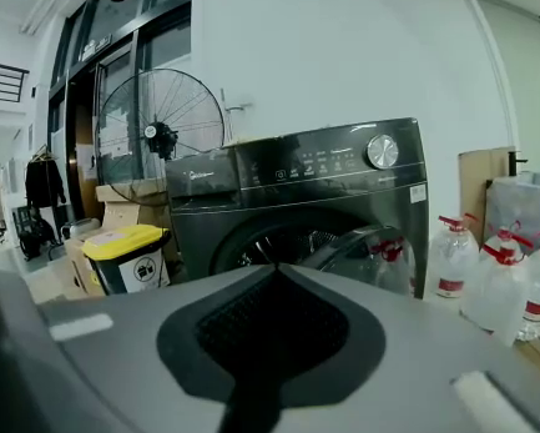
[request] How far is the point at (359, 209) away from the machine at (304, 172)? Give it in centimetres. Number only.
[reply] 12.7
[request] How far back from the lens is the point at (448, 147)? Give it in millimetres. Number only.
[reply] 846
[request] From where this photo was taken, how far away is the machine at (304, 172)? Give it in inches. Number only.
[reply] 13.4
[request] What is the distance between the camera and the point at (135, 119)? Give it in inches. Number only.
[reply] 59.4
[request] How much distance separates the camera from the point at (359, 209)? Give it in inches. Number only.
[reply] 13.4
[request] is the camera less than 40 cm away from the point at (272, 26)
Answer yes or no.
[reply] no
